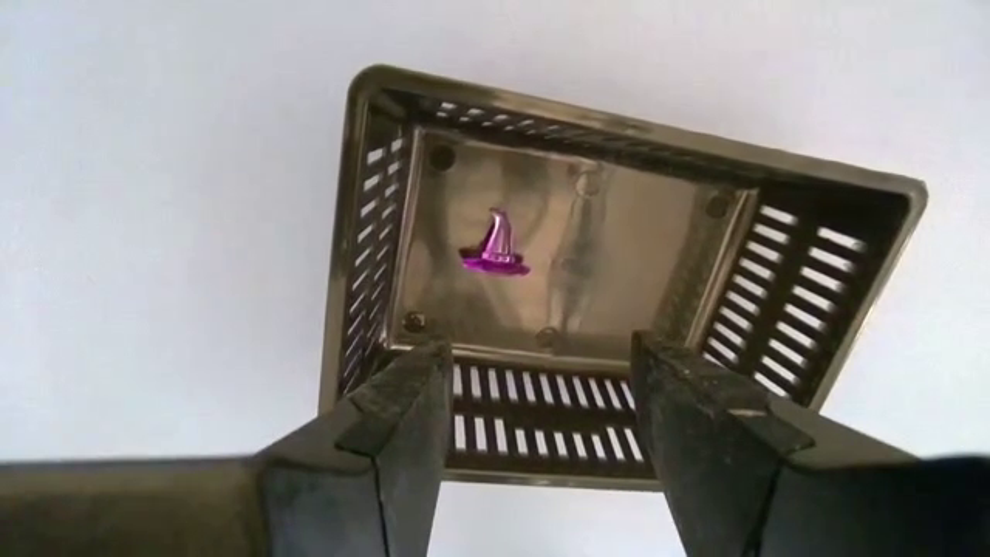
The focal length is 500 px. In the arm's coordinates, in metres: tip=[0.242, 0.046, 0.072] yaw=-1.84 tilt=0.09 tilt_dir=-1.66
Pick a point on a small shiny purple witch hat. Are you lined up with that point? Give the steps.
Small shiny purple witch hat: at (492, 257)
Going straight down, the gripper lands at: (507, 268)
Error right in the picture ≈ -0.005 m
Error up in the picture ≈ 0.003 m
Picture right, in the arm's axes = (cos(yaw), sin(yaw)) = (cos(-1.84), sin(-1.84)) = (-0.266, -0.964)
Picture up, in the arm's axes = (-sin(yaw), cos(yaw)) = (0.964, -0.266)
Move = error right · picture right + error up · picture up = -0.005 · (-0.266, -0.964) + 0.003 · (0.964, -0.266) = (0.004, 0.004) m
New position = tip + move = (0.242, 0.046) + (0.004, 0.004) = (0.246, 0.050) m
Length of the move = √(0.004² + 0.004²) = 0.006 m
Lined up (within 0.02 m)? 0.006 < 0.02, so yes
